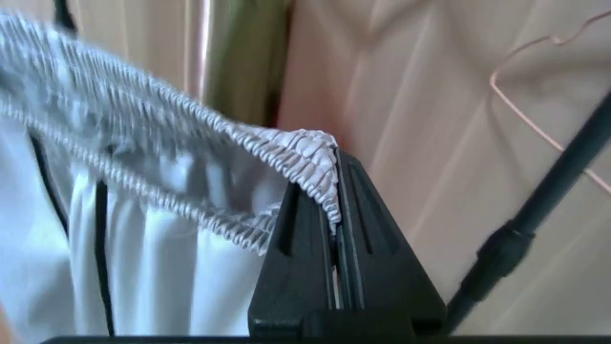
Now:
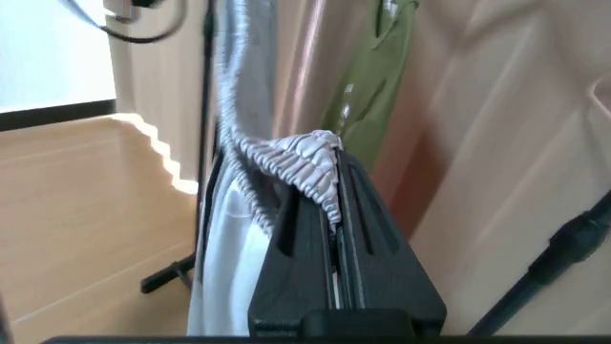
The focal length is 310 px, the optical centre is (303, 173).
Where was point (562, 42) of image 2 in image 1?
[461, 34]
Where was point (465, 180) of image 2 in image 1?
[388, 183]
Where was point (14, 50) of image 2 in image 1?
out of view
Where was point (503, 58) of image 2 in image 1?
[408, 53]
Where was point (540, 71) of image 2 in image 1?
[445, 65]
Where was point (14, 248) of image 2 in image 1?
out of view
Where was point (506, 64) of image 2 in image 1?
[411, 59]
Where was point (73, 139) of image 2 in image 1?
out of view
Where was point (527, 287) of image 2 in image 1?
[462, 304]
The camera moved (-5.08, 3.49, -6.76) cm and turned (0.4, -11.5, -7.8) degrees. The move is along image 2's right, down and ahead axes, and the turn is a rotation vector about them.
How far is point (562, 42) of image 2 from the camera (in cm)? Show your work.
Match in image 1: (461, 34)
Lens distortion: small
With the camera's turn undone = (461, 34) rotated by (-0.4, 11.5, 7.8) degrees = (570, 47)
Shift in x = 570 - 562 = 8 px, too small to triangulate
Depth ~ 40.6 cm
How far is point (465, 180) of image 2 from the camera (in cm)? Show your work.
Match in image 1: (388, 183)
Lens distortion: small
With the camera's turn undone = (388, 183) rotated by (-0.4, 11.5, 7.8) degrees = (457, 203)
Shift in y = 203 - 180 = 23 px
Pixels from centre = 203 - 173 = 30 px
Depth = (focal length * move down - pixels from centre * move ahead) / shift = (310 * 3.49 - 30 * (-6.76)) / 23 = (1081.9 - (-202.8)) / 23 = 1284.7 / 23 = 55.9 cm
